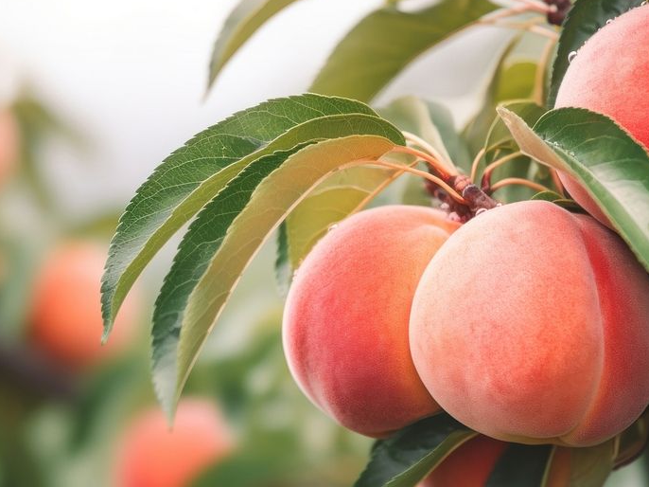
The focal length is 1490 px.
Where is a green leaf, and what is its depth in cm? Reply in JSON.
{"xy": [213, 173], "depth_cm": 40.5}
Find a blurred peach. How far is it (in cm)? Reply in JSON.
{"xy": [166, 459], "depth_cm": 82.4}
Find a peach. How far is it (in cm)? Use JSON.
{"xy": [538, 327], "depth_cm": 37.1}
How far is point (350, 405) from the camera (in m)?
0.409
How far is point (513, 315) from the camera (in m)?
0.372
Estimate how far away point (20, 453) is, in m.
0.889
